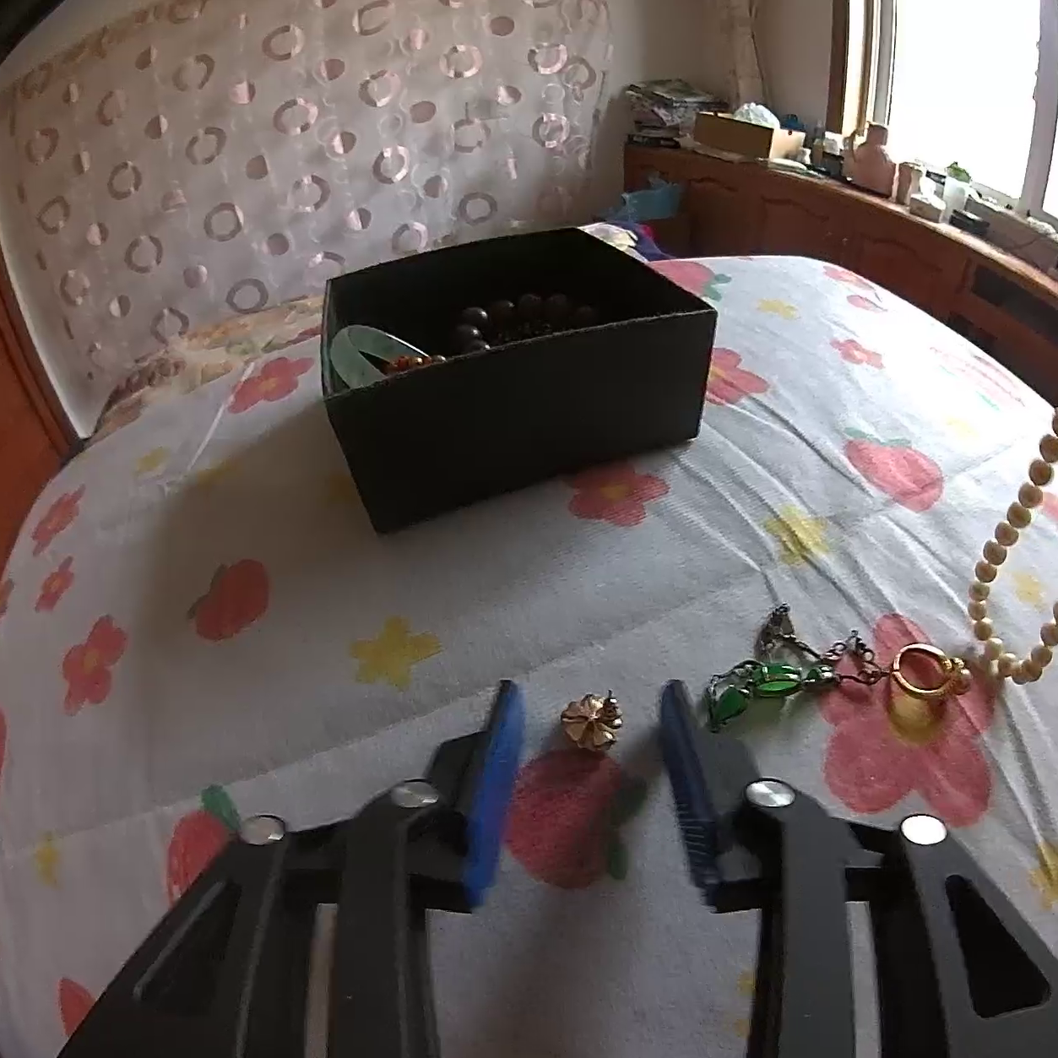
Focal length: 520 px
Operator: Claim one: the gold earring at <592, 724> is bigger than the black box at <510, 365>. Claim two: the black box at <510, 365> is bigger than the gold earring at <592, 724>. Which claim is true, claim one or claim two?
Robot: claim two
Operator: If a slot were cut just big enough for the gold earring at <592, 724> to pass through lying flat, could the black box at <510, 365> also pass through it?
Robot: no
